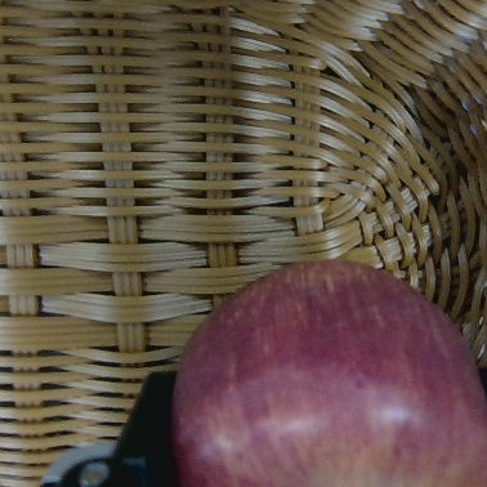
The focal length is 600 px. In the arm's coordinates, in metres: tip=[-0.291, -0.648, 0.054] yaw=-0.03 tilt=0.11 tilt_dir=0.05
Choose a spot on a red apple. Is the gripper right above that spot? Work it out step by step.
Red apple: pixel (335, 385)
Spot straight below the gripper: (302, 337)
Error right in the image ≈ -0.005 m, after correcting for the viewing angle (in raw pixels, the point is right of the landing spot)
Error up in the image ≈ 0.022 m, after correcting for the viewing angle (in raw pixels, the point is below the landing spot)
Image right, in the arm's axes = (cos(yaw), sin(yaw)) = (cos(-0.03), sin(-0.03)) = (1.000, -0.030)
Image up, in the arm's axes = (-sin(yaw), cos(yaw)) = (0.030, 1.000)
Move = error right × image right + error up × image up = -0.005 × (1.000, -0.030) + 0.022 × (0.030, 1.000) = (-0.004, 0.022) m
Target = tip + move = (-0.291, -0.648) + (-0.004, 0.022) = (-0.295, -0.626) m
Length of the move = √((-0.004)² + 0.022²) = 0.022 m
Lined up (within 0.02 m)? 0.022 ≥ 0.02, so no
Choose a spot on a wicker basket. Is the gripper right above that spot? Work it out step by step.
Wicker basket: pixel (124, 126)
Spot straight below the gripper: (302, 337)
Error right in the image ≈ -0.054 m
Error up in the image ≈ 0.072 m
Image right, in the arm's axes = (cos(yaw), sin(yaw)) = (cos(-0.03), sin(-0.03)) = (1.000, -0.030)
Image up, in the arm's axes = (-sin(yaw), cos(yaw)) = (0.030, 1.000)
Move = error right × image right + error up × image up = -0.054 × (1.000, -0.030) + 0.072 × (0.030, 1.000) = (-0.052, 0.074) m
Target = tip + move = (-0.291, -0.648) + (-0.052, 0.074) = (-0.343, -0.574) m
Length of the move = √((-0.052)² + 0.074²) = 0.090 m
Lined up (within 0.02 m)? 0.090 ≥ 0.02, so no
